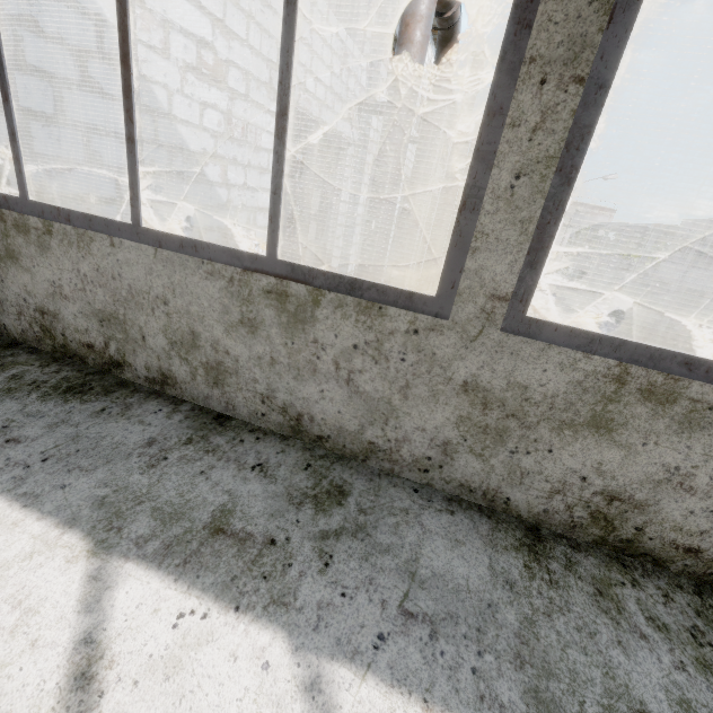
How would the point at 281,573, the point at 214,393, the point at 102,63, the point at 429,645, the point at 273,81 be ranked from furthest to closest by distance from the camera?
the point at 273,81 > the point at 102,63 > the point at 214,393 > the point at 281,573 > the point at 429,645

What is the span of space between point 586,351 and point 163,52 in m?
4.13

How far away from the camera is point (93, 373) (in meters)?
2.07

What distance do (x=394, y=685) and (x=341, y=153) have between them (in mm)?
8811

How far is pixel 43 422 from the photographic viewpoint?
1.65 m

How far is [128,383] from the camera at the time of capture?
2.04m

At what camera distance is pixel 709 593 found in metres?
1.41

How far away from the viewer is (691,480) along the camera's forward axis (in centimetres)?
133

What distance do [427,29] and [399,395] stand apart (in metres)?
7.76

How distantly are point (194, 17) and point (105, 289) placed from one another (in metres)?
3.20

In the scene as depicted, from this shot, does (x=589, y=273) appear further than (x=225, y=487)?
Yes

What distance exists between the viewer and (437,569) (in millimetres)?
1308

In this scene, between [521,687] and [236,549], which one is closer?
[521,687]

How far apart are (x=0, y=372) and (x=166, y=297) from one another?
104cm

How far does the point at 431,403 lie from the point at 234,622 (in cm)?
101

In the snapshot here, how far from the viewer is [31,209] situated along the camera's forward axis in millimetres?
1860

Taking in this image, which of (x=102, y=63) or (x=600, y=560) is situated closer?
(x=600, y=560)

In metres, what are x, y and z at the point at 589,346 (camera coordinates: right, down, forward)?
(0.83, -0.03, 1.29)

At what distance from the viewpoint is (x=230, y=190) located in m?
4.52

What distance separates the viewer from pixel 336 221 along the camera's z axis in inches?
338

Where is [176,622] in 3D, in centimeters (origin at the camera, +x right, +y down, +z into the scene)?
(-51, 75, 102)

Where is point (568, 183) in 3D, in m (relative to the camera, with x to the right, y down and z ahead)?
(0.67, -0.55, 1.15)

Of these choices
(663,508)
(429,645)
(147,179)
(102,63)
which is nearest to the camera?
(429,645)
